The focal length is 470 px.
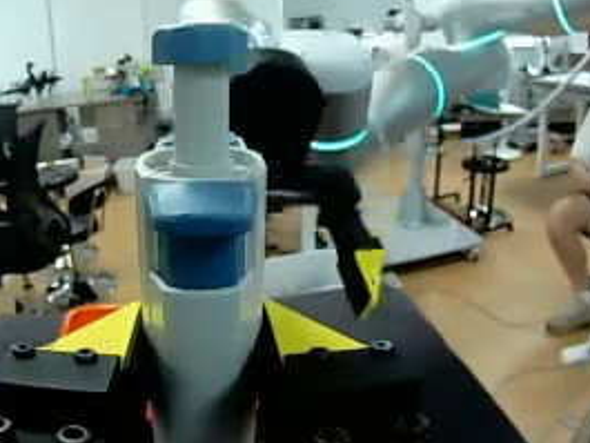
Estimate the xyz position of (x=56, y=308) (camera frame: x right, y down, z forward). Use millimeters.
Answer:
(-1090, 451, 2013)

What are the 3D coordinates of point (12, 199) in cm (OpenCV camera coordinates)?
(-98.5, -4.7, 145.6)

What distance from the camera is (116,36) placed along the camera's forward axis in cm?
445.7

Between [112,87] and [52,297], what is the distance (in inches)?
90.32

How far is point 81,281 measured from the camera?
7.075ft

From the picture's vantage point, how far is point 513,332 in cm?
181.8

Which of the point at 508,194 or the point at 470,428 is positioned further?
the point at 508,194

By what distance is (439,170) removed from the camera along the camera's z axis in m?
3.21

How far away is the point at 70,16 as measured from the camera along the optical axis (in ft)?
13.95

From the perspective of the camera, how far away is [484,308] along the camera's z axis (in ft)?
6.61

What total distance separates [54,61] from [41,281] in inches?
130.99

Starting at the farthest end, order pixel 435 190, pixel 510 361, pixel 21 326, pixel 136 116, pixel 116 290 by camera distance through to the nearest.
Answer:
pixel 136 116 → pixel 435 190 → pixel 116 290 → pixel 510 361 → pixel 21 326

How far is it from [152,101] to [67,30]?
149.8 centimetres

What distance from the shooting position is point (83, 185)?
2.53 metres

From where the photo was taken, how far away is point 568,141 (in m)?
4.24

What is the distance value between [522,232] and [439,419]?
2.47 m

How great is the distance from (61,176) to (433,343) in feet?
7.50

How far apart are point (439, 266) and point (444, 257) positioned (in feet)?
0.34

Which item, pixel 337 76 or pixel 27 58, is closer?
pixel 337 76

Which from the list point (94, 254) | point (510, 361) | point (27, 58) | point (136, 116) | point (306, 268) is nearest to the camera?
point (510, 361)

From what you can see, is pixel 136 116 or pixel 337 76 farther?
pixel 136 116

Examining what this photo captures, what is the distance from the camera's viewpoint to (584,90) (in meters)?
2.78

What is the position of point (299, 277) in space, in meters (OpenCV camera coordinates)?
(0.022, 0.226, 1.915)
